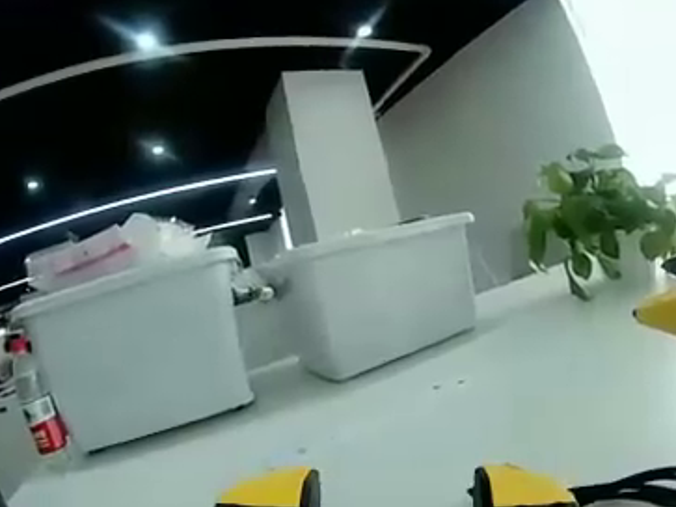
What's the range from the camera to the white desktop at (403,383)?
A: 1.21 m B: 0.55 m C: 0.25 m
B
What's the distance to the point at (380,151) from the camera position?
A: 0.68 m B: 1.44 m C: 3.07 m
C
What depth does the camera see the white pillar at (330,151) at?
A: 2.90 m B: 5.96 m
A
Can you tell if the potted plant at (600,217) is more than 0.29 m away from the camera?
A: Yes B: No
A
What's the depth of the point at (133,392) in this frame?
A: 0.54 m B: 0.25 m
A
